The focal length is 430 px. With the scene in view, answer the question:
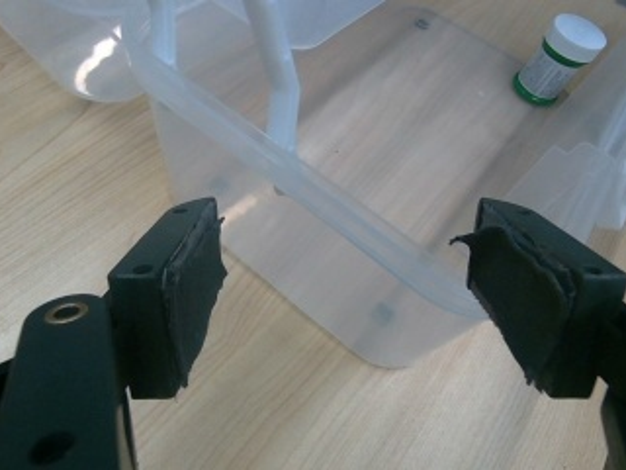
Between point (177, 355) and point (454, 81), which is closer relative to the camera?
point (177, 355)

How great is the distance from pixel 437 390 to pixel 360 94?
21.0cm

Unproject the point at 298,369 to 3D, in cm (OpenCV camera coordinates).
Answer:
(-0.7, 6.5, 20.7)

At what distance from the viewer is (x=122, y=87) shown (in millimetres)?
278

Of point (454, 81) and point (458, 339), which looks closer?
point (458, 339)

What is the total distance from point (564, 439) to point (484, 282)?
166 mm

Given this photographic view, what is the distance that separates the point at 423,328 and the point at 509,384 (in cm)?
9.2

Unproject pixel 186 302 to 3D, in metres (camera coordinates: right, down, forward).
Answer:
(-0.024, 0.013, 0.081)

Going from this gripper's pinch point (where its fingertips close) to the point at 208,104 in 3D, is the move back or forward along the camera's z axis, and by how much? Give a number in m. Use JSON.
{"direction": "forward", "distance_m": 0.038}

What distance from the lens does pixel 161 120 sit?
0.190m

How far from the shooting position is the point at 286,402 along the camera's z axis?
0.198 meters

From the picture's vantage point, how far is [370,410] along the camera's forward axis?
0.202 m

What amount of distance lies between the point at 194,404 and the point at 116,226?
104 mm

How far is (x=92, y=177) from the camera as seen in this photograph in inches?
9.58

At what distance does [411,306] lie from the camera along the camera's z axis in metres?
0.155

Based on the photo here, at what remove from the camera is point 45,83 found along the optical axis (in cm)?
27.3

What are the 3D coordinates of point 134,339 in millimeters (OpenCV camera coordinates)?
(-32, 19, 75)

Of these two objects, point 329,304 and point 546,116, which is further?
point 546,116

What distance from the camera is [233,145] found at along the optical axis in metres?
0.148

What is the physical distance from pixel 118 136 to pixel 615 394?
0.885 feet

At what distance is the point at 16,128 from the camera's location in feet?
0.827

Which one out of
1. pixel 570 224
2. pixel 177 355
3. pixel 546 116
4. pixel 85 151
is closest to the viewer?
pixel 177 355

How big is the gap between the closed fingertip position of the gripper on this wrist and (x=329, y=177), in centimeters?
16.5

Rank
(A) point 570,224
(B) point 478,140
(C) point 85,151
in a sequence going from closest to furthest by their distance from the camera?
(A) point 570,224
(C) point 85,151
(B) point 478,140

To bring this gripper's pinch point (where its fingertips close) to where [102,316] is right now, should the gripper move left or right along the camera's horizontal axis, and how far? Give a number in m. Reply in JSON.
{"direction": "left", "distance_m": 0.040}

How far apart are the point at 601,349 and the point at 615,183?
159 millimetres

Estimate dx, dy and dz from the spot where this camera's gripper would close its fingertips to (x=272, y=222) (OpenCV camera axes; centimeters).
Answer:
(-2.3, -0.1, 7.5)
